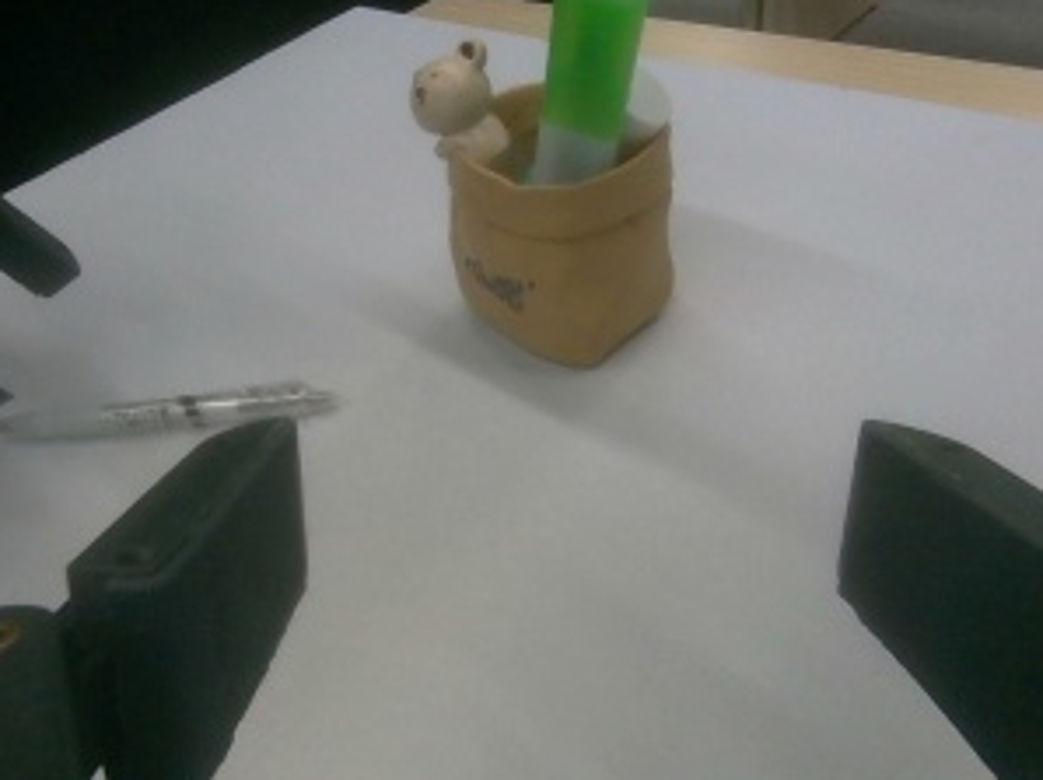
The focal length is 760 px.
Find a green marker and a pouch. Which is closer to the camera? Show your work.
Green marker: at (589, 78), depth ≈ 20.7 cm
Pouch: at (565, 253), depth ≈ 24.6 cm
Depths: 20.7 < 24.6
Closer to the camera: green marker
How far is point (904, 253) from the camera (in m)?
0.30
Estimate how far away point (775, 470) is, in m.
0.24
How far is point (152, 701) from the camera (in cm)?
6.5
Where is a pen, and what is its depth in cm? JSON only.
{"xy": [169, 410], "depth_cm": 29.2}
